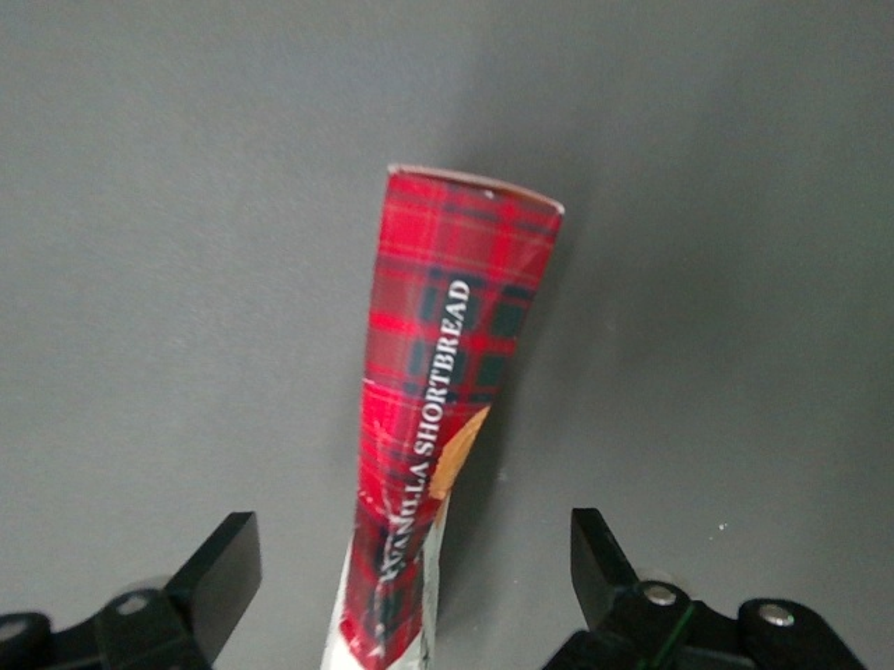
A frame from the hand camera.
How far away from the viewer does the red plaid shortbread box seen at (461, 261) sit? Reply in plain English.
Estimated at 11.5 cm.
